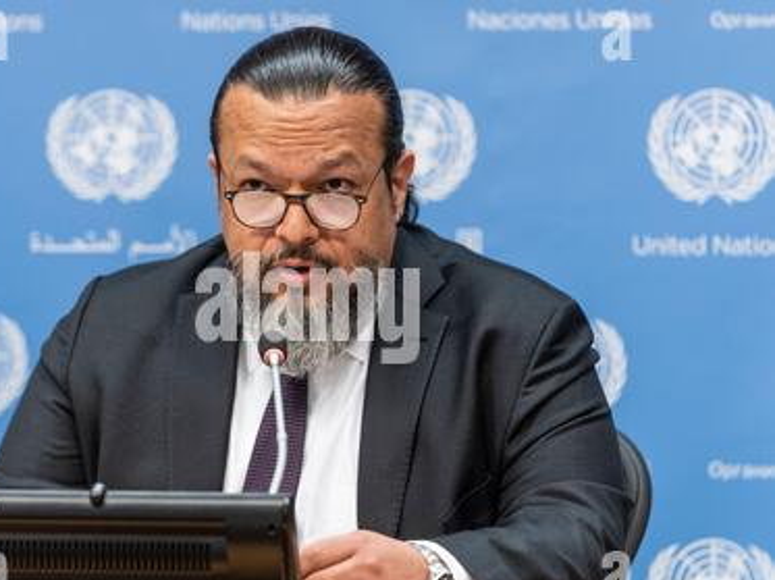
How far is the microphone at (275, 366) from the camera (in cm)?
467.4
